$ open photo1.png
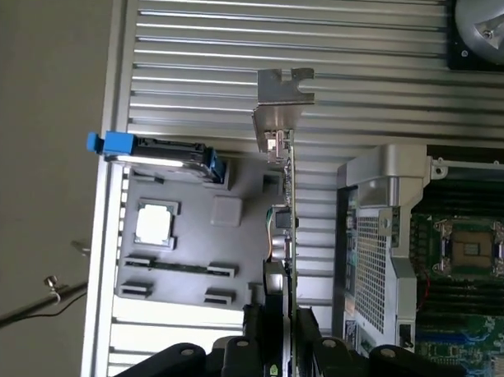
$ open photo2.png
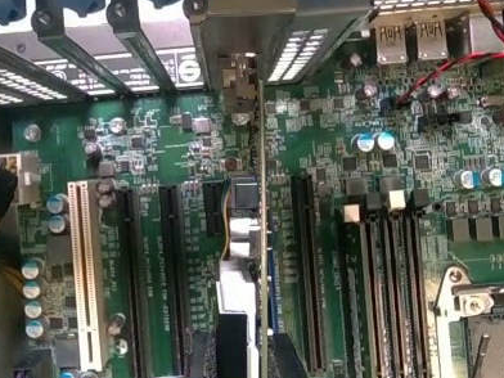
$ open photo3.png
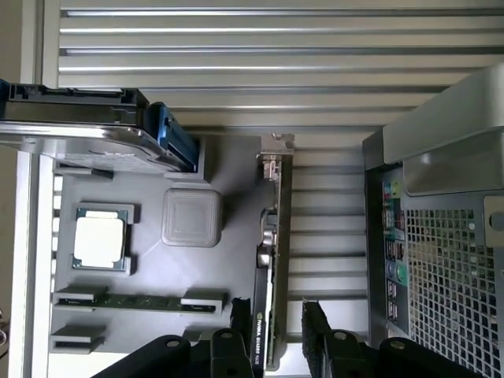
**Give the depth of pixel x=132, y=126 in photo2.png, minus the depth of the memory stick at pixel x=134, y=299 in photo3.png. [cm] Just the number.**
-4.0

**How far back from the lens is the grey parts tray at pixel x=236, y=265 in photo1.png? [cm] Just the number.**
43.9

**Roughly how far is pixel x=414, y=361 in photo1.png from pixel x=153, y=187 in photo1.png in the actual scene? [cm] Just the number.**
40.1

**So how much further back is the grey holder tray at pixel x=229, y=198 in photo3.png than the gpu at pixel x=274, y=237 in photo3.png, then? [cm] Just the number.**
7.9

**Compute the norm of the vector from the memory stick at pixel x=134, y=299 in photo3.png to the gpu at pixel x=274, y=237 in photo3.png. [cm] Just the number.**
15.0

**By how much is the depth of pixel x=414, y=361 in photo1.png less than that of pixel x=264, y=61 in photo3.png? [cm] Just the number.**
21.4

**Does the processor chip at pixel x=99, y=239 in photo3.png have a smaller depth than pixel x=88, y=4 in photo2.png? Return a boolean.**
False

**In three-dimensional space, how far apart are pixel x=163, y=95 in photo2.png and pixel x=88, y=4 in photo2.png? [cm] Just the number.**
11.7

